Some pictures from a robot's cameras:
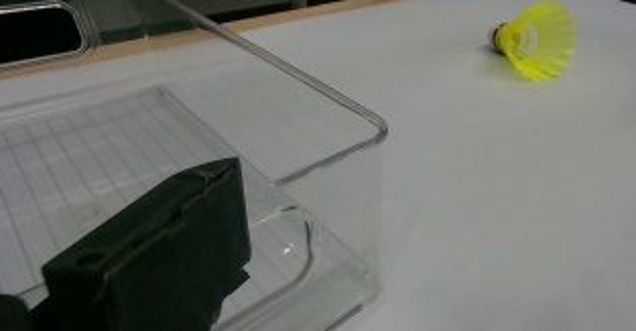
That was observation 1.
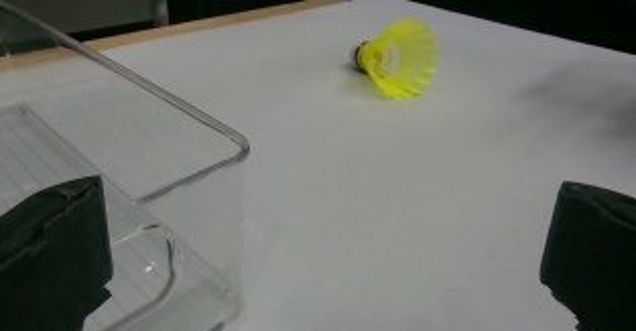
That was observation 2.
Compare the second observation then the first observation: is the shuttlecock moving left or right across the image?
right
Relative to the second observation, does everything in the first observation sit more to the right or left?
right
